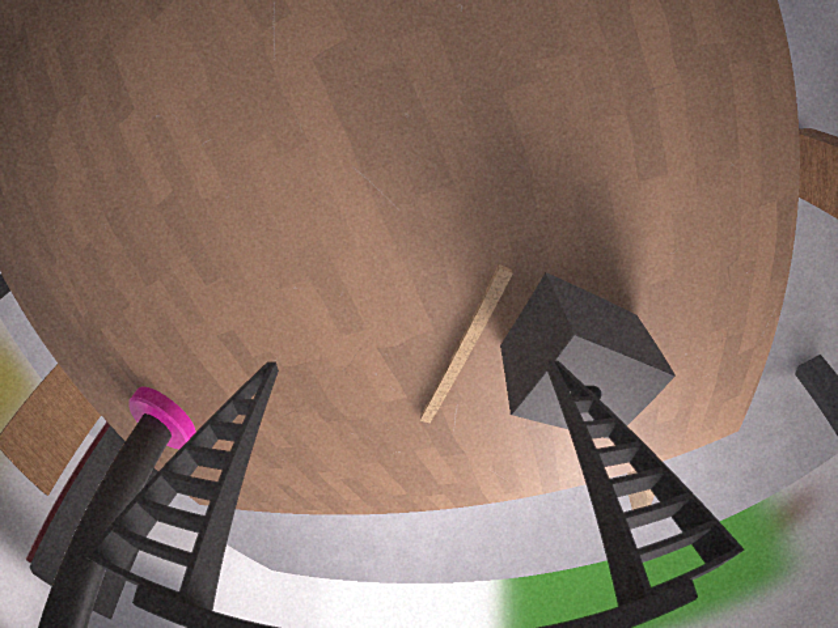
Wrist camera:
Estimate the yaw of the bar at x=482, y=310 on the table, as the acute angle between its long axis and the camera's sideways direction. Around 72 deg.
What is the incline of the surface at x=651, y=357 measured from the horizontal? Around 89 deg.
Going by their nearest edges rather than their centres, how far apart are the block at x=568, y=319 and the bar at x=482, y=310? Around 18 millimeters.
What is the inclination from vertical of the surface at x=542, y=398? Around 90 deg.
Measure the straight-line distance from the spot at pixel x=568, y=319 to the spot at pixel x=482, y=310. Around 63 millimeters.
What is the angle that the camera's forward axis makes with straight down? Around 34 deg.
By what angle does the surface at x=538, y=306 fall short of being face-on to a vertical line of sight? Around 90 deg.
